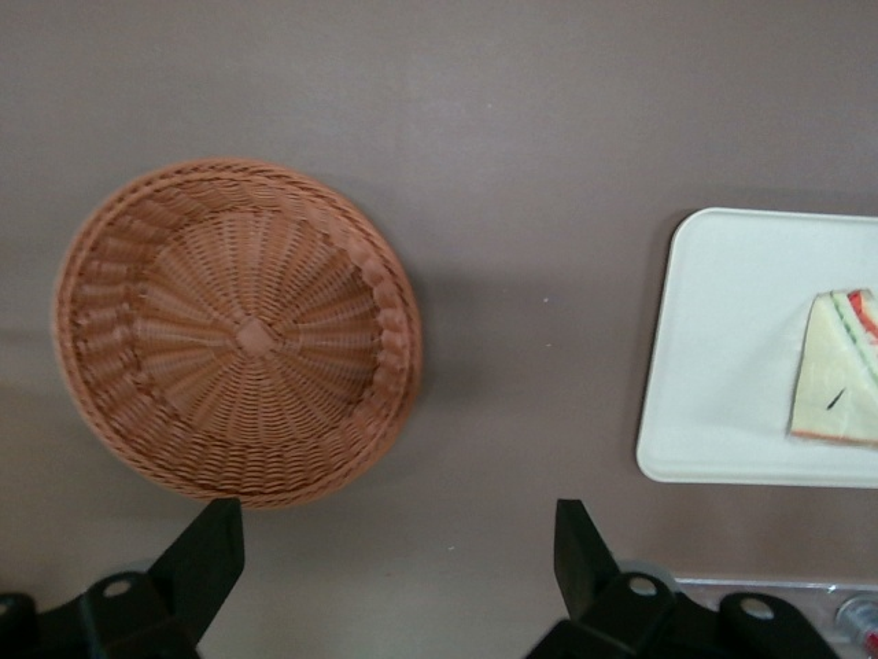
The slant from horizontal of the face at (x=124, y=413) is 59°.
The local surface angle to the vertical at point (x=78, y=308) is 30°.
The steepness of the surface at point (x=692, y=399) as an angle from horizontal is 0°.
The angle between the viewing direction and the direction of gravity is 15°.
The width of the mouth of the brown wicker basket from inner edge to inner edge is 274 mm.
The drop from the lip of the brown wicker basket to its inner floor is 43 mm.
